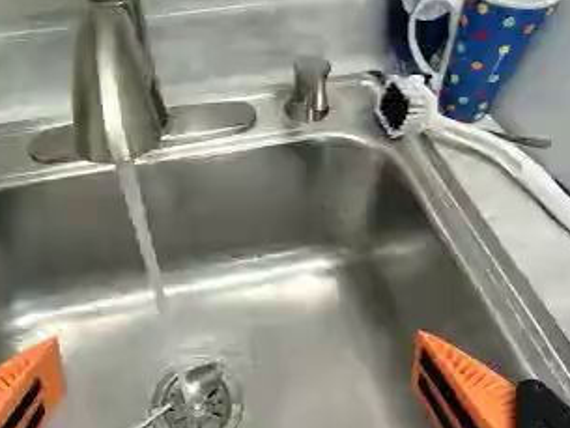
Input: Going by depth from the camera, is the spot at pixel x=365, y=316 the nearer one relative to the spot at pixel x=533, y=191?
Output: no
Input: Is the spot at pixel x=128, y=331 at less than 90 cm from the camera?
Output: yes
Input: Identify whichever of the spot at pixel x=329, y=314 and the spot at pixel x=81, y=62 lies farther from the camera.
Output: That's the spot at pixel x=329, y=314.
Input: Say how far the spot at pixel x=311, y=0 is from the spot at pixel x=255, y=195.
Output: Approximately 23.5 cm.
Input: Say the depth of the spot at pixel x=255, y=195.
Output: 55.1 cm.
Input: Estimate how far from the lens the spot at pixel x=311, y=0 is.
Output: Close to 54.2 cm.
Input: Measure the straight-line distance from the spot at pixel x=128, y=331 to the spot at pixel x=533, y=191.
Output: I'd say 49.2 cm.
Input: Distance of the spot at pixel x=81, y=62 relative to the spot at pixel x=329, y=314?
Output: That's roughly 44.8 cm.
